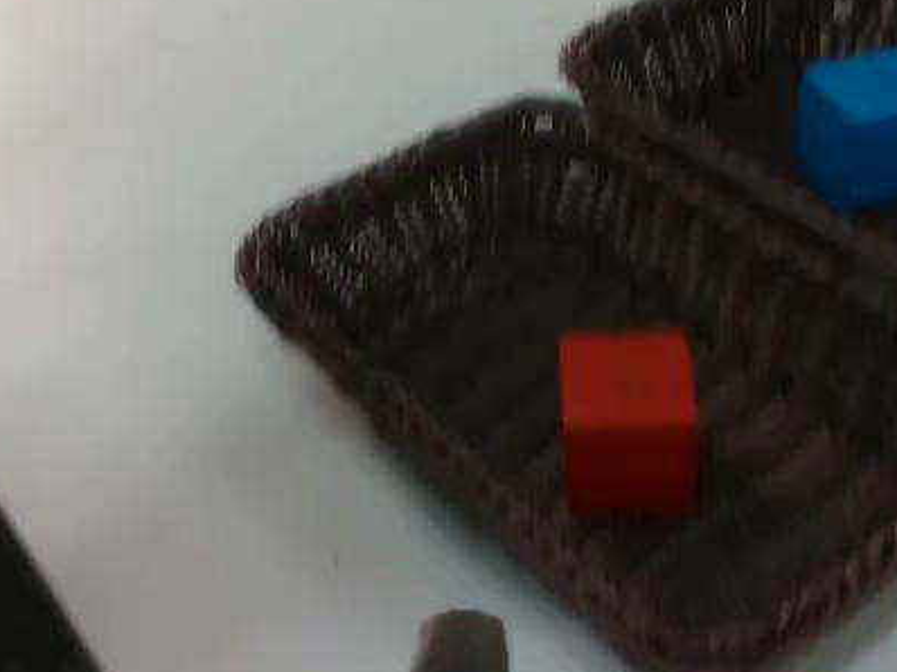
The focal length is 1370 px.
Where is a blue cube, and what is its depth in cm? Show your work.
Position in the image: (875, 116)
Edges: (862, 54), (887, 203)
Size in the image = sqrt((887 - 862)^2 + (203 - 54)^2) = 151 px
True size ≈ 7.0 cm
Distance = focal length * true size / size in the image = 1370 * 7.0 / 151 = 63.5 cm
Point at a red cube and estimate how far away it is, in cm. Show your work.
Position in the image: (629, 391)
Edges: (627, 333), (631, 511)
Size in the image = sqrt((631 - 627)^2 + (511 - 333)^2) = 178 px
True size ≈ 6.7 cm
Distance = focal length * true size / size in the image = 1370 * 6.7 / 178 = 51.6 cm
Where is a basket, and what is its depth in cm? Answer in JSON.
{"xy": [433, 273], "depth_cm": 63.0}
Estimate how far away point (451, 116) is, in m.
0.749
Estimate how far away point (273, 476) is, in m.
0.561
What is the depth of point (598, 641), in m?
0.495
